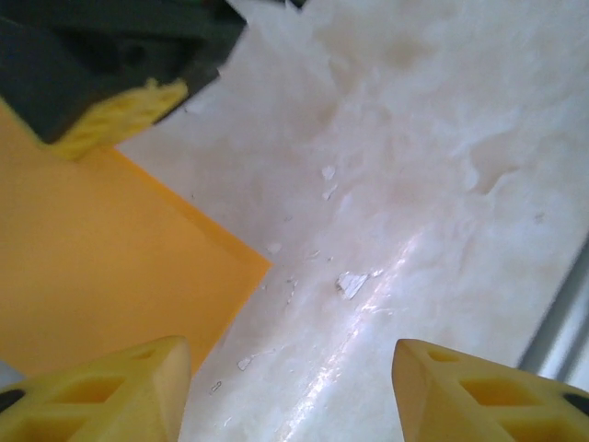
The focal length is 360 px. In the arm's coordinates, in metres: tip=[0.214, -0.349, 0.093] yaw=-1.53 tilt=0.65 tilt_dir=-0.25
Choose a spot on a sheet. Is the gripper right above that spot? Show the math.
Sheet: pixel (110, 267)
Where the gripper would land: (255, 323)
Gap right in the picture ≈ -0.066 m
Gap up in the picture ≈ 0.025 m
Picture right, in the arm's axes = (cos(yaw), sin(yaw)) = (cos(-1.53), sin(-1.53)) = (0.041, -0.999)
Picture up, in the arm's axes = (-sin(yaw), cos(yaw)) = (0.999, 0.041)
Move = gap right × picture right + gap up × picture up = -0.066 × (0.041, -0.999) + 0.025 × (0.999, 0.041) = (0.022, 0.067) m
New position = tip + move = (0.214, -0.349) + (0.022, 0.067) = (0.236, -0.282) m
Distance to move = √(0.022² + 0.067²) = 0.071 m
Lined up (within 0.02 m)? 0.071 ≥ 0.02, so no
